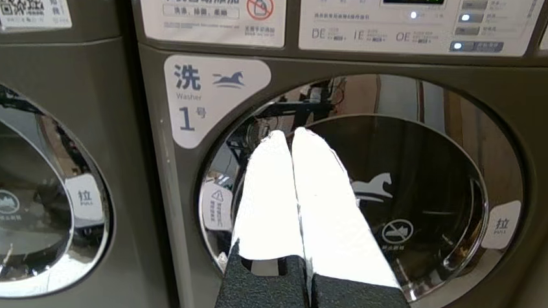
Q1. Tell me if the closed round washer doors at x=414, y=173 is nearer to the camera than 63 inches. (yes/no)
A1. yes

Q2. Tell me if point x=489, y=231 is nearer to the camera than 15 inches. (yes/no)
A2. no

Q3. Tell me if point x=187, y=84 is nearer to the camera than 10 inches. (yes/no)
A3. no

Q4. Tell me if point x=249, y=49 is nearer to the camera than 53 inches. (yes/no)
A4. yes

Q5. Tell me if point x=186, y=285 is nearer to the camera than 24 inches. (yes/no)
A5. no

